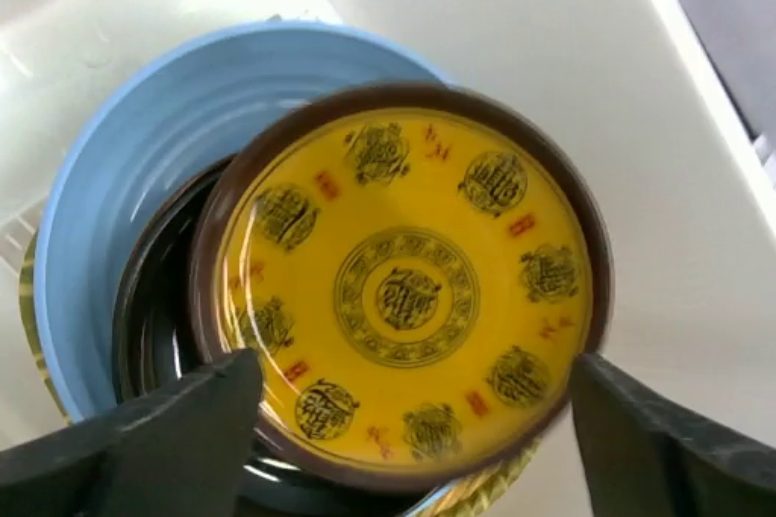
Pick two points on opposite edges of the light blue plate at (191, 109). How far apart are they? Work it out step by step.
Physical size ≈ 14.5 cm
Edges: (38, 325), (339, 28)
Size in pixels = sqrt((339 - 38)^2 + (325 - 28)^2) = 423 px
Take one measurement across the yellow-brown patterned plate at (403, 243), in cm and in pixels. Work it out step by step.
Physical size ≈ 12.6 cm
Edges: (285, 119), (521, 445)
Size in pixels = sqrt((521 - 285)^2 + (445 - 119)^2) = 402 px
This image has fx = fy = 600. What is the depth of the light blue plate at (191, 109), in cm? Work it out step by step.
Depth = focal length * physical size / size in pixels = 600 * 14.5 / 423 = 20.6 cm
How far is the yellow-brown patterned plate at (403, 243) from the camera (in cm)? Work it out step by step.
Depth = focal length * physical size / size in pixels = 600 * 12.6 / 402 = 18.8 cm
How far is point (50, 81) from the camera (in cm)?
23.5
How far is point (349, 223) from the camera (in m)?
0.193
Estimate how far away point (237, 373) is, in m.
0.135
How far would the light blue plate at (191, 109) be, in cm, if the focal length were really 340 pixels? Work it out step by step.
Depth = focal length * physical size / size in pixels = 340 * 14.5 / 423 = 11.7 cm
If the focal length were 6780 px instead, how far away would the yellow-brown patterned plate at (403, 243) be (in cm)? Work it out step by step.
Depth = focal length * physical size / size in pixels = 6780 * 12.6 / 402 = 212.5 cm
